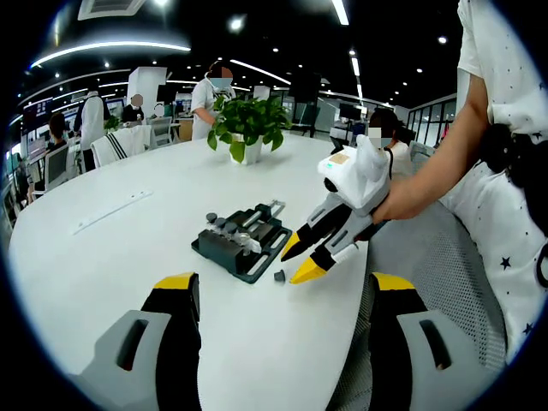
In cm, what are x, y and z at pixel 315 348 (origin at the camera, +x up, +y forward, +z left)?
(-18.0, 16.2, -4.5)

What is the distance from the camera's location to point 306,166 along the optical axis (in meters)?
0.842

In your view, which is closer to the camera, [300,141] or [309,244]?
[309,244]

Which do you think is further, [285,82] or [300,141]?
[285,82]

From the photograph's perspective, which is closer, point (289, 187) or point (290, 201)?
point (290, 201)

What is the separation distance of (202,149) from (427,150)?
6.700 ft

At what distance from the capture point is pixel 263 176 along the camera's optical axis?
655 mm

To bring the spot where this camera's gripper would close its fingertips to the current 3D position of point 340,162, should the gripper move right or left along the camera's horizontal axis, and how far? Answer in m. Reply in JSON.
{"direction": "right", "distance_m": 0.067}

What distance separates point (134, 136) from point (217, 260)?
3.633 feet

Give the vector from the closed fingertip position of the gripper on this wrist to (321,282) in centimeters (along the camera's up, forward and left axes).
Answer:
(-7.3, 14.5, -6.5)

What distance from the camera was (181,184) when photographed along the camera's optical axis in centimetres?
52.8

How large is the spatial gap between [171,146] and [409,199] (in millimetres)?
1279

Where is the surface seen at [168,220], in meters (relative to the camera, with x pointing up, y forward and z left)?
(-0.047, 0.355, 0.251)

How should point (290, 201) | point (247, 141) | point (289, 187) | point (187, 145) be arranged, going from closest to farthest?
point (290, 201)
point (289, 187)
point (247, 141)
point (187, 145)

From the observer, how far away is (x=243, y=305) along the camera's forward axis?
21.2 centimetres

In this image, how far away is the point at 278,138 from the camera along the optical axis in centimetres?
73.3

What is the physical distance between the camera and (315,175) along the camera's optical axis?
2.418 feet

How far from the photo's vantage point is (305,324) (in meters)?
0.193

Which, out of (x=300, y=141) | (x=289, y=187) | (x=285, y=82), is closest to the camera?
(x=289, y=187)

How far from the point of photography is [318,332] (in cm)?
18.2

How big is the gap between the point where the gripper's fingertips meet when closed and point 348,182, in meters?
0.128

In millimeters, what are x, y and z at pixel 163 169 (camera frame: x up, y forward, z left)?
(125, 638, 477)

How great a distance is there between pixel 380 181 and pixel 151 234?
0.410 metres

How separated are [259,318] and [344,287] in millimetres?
143

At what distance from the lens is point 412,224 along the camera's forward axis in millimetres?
265

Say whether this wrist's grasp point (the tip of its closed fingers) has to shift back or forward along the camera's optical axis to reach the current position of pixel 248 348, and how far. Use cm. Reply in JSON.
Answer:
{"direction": "forward", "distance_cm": 4.1}

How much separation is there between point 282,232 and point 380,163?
24.5 cm
